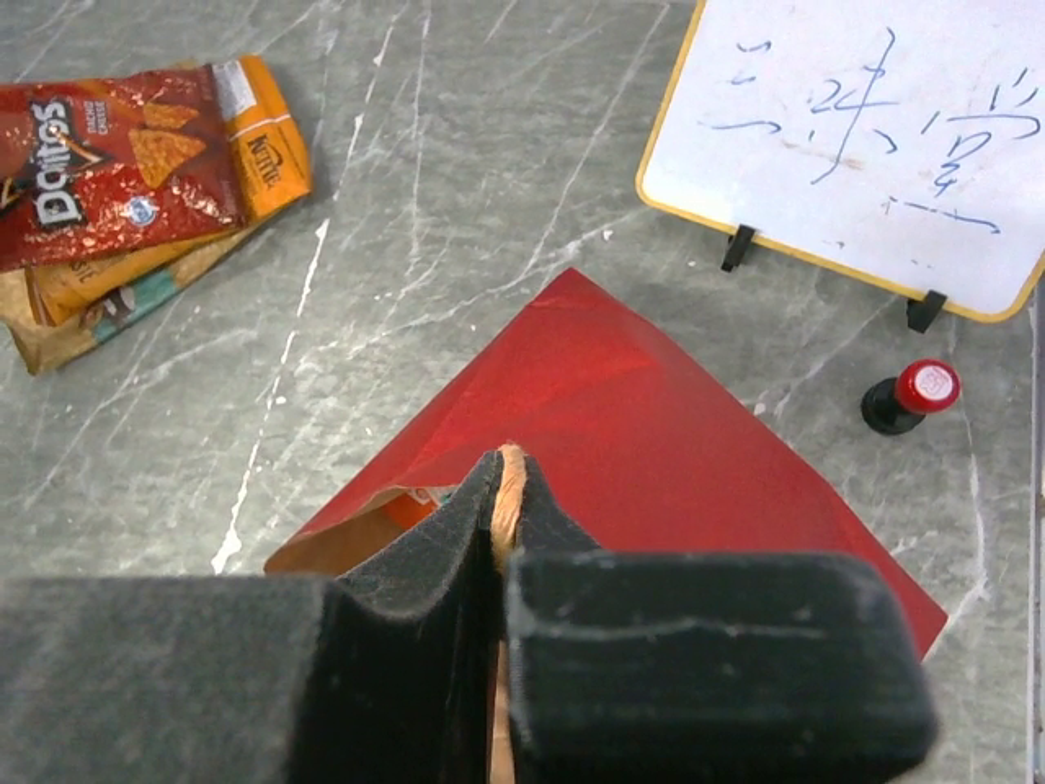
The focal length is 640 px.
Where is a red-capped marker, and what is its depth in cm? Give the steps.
Pixel: (893, 407)
Edge pixels: (899, 376), (923, 418)
Size in the image = sqrt((923 - 899)**2 + (418 - 376)**2) = 48 px
True size ~ 3.3 cm
Depth = focal length * true size / size in the image = 640 * 3.3 / 48 = 44.0 cm
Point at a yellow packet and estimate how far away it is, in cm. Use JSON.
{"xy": [270, 154], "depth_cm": 57.9}
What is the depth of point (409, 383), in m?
0.541
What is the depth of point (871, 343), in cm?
50.1
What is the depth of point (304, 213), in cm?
60.1
